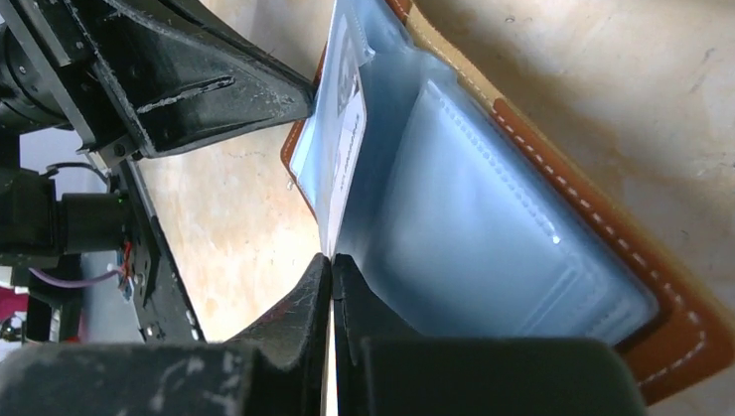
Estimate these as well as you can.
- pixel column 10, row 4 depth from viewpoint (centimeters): 16
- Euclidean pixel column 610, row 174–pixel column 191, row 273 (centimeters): 31
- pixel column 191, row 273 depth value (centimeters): 33
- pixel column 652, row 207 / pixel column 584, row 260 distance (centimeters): 2
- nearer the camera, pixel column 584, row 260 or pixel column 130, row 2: pixel column 584, row 260
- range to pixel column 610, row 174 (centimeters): 10
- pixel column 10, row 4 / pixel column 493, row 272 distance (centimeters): 20
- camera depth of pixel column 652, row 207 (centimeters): 10
